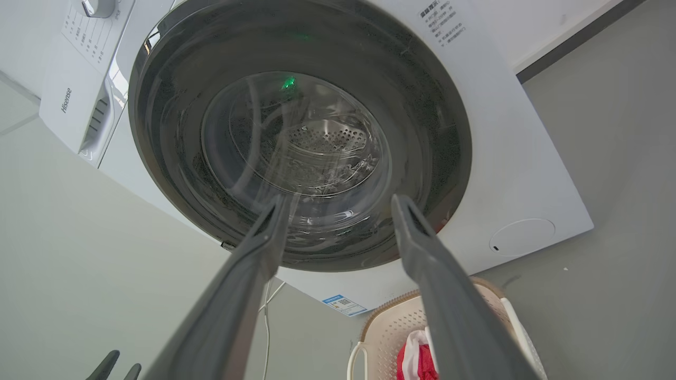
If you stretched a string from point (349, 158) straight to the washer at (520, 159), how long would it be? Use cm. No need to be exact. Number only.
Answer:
26
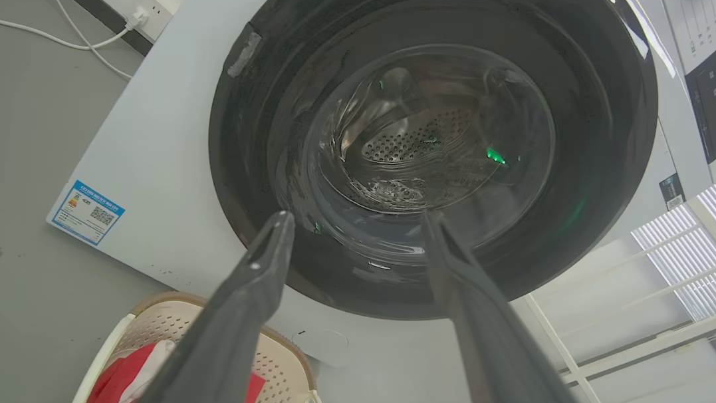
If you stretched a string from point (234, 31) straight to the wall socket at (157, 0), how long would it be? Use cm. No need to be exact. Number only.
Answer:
74
